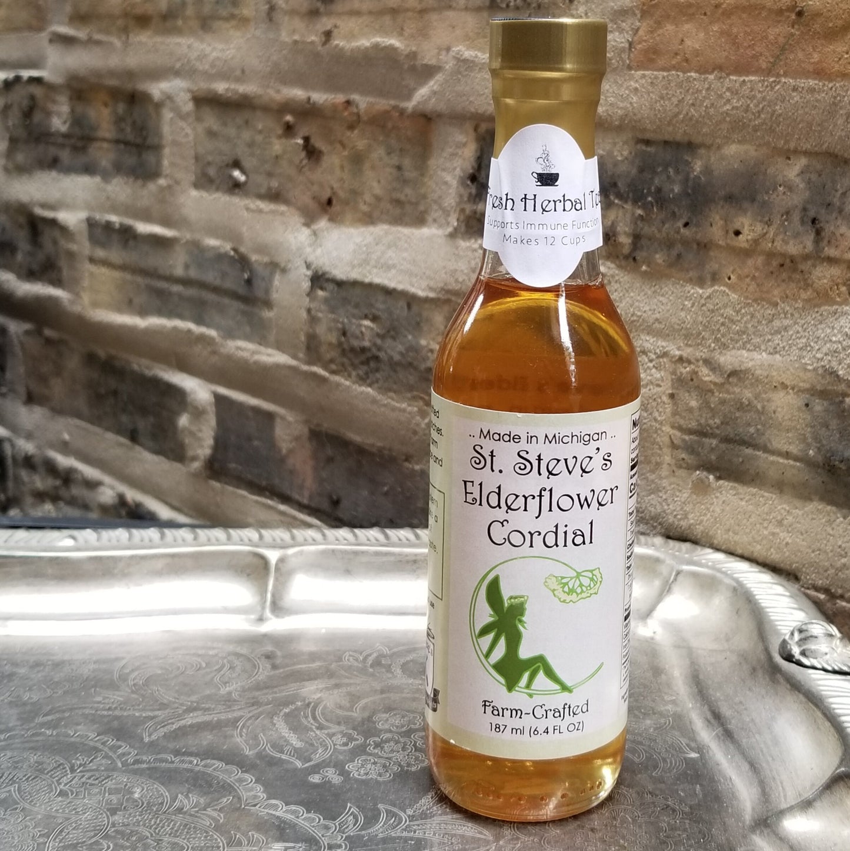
Q: Distance between the metal bottle cap at 548,45 and the bottle label at 530,578 please
A: roughly 12.3 centimetres
Q: Distance between the spot at 701,82 and the tall thin glass bottle at 533,460 please
A: roughly 14.9 centimetres
Q: Distance between the spot at 250,566 and the spot at 382,28 please
A: roughly 18.1 centimetres
Q: Is the spot at 760,731 nearer the camera than the metal bottle cap at 548,45 is? (yes/no)
A: no
